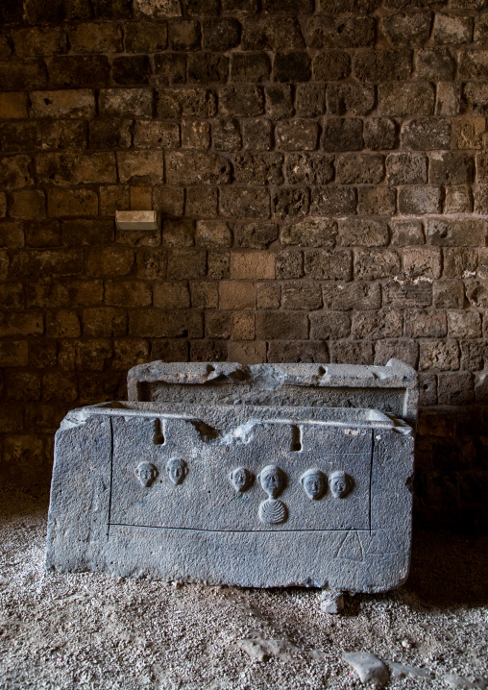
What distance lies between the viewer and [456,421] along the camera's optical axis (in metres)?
3.24

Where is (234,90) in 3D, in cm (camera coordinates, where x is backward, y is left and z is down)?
(-328, 6, -175)

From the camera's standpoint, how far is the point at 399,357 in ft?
10.7

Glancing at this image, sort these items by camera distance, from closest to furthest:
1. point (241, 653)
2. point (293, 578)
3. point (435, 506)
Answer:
point (241, 653)
point (293, 578)
point (435, 506)

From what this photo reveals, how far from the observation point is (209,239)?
334cm

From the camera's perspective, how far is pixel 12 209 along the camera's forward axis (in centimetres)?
341

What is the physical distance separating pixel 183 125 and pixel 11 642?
308 cm

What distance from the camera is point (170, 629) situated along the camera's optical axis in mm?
1857

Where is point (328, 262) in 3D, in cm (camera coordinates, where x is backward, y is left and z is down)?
(-329, -58, -57)

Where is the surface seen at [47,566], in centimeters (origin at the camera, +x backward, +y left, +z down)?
(-218, 90, 101)

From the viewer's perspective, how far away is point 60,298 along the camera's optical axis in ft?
11.2

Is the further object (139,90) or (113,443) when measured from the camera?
(139,90)

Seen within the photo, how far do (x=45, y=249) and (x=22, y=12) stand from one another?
1646mm

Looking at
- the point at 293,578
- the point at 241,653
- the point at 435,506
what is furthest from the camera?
the point at 435,506

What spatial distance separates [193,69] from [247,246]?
1.27 meters

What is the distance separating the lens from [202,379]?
8.18 ft

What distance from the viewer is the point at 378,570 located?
2041 millimetres

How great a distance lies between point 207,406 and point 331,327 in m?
1.42

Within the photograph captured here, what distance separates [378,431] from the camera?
2.03 meters

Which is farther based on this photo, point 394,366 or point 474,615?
point 394,366

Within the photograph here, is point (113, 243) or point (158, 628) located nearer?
point (158, 628)

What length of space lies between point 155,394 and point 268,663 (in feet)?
4.45

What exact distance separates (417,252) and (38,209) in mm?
2673
